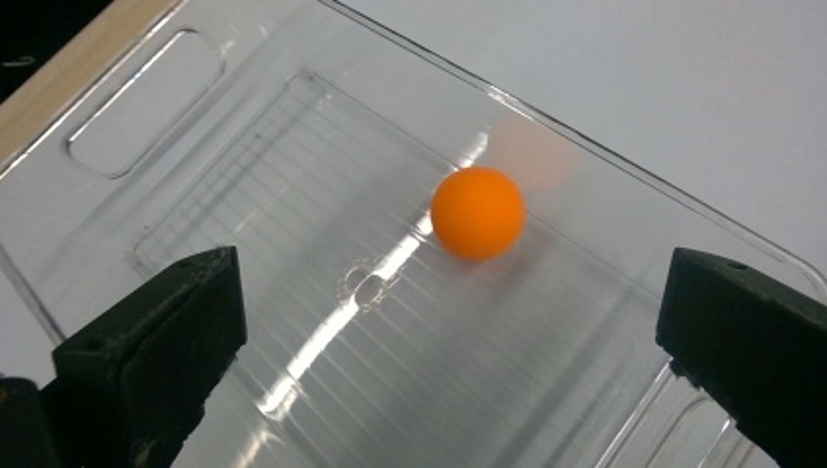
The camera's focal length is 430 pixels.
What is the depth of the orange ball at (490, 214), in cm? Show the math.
Actual size ≈ 3.9 cm
Edge pixels: (432, 214), (525, 214)
Size in the image = 525 - 432 = 93 px
Depth = focal length · actual size / size in the image = 430 · 3.9 / 93 = 18.0 cm
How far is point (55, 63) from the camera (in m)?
0.35
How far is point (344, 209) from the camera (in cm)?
22.7
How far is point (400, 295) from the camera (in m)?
0.21
